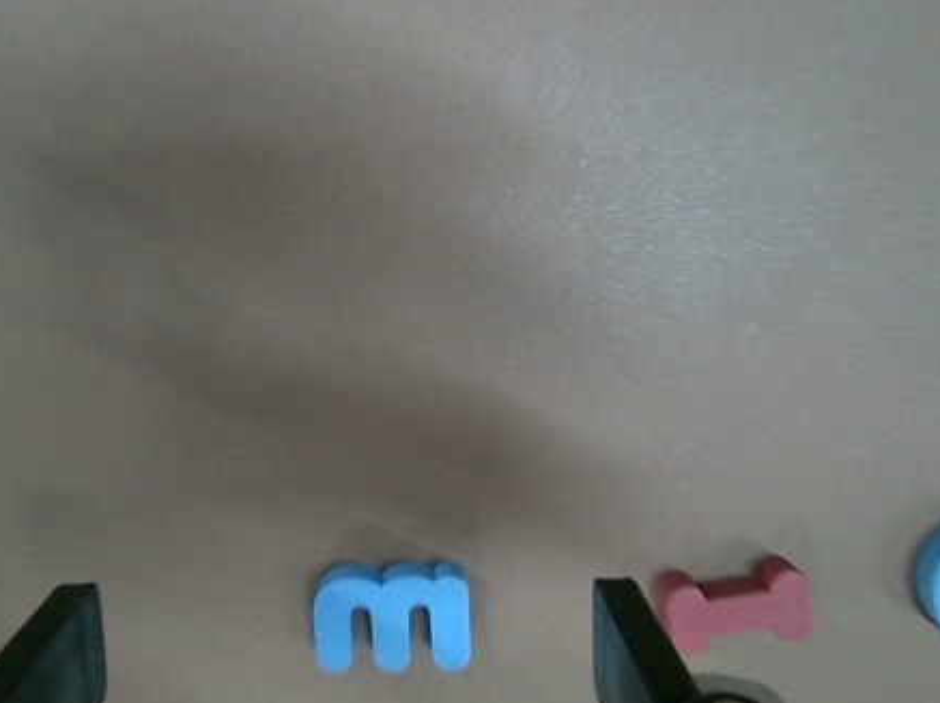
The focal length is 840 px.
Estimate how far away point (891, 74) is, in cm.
17.5
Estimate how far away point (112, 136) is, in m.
0.182
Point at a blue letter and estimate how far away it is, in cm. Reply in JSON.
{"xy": [388, 594], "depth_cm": 18.9}
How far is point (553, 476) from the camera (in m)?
0.192
